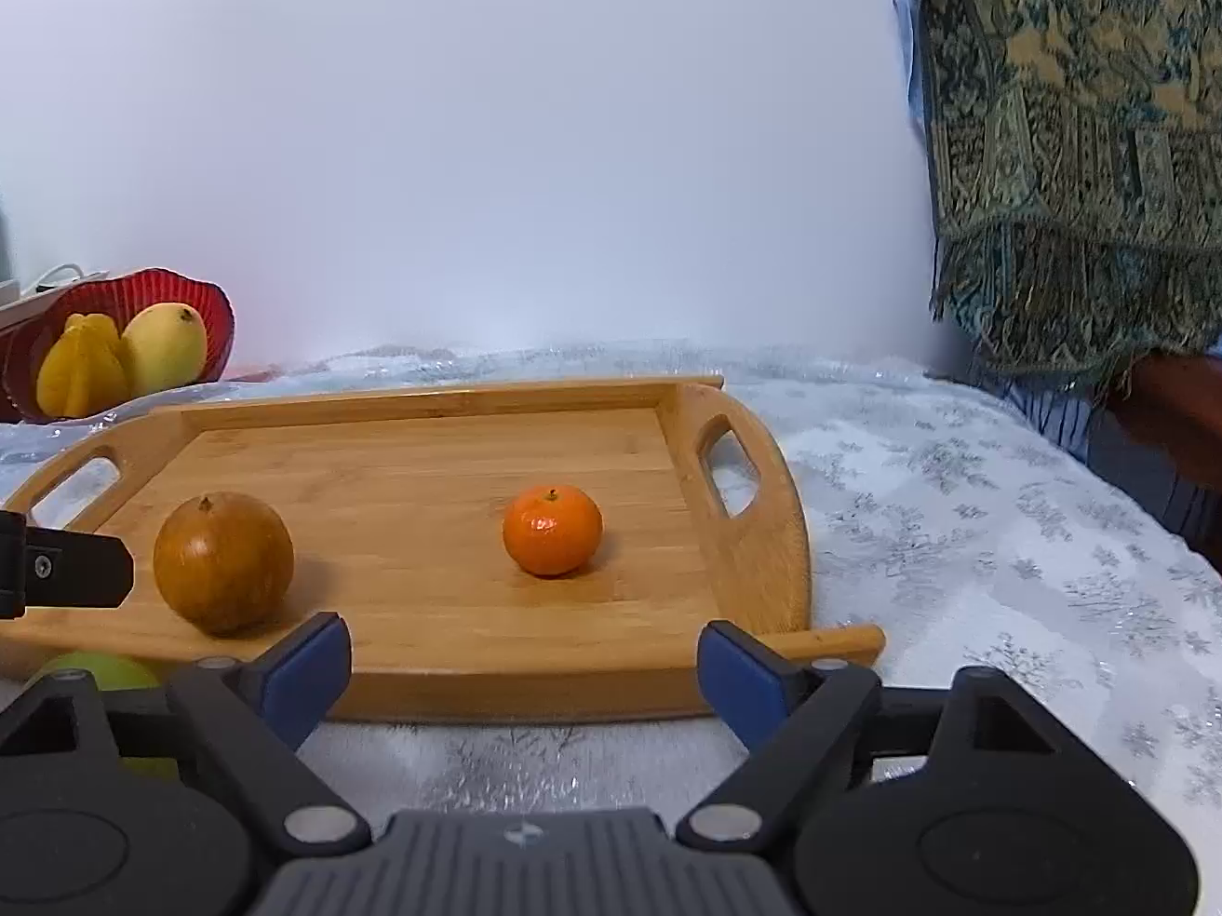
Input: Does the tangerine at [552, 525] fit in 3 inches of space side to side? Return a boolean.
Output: True
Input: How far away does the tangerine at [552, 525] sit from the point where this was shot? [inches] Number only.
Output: 10.0
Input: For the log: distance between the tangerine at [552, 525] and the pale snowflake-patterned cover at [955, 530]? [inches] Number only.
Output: 7.8
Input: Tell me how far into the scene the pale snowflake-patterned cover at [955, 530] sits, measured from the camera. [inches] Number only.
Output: 11.2
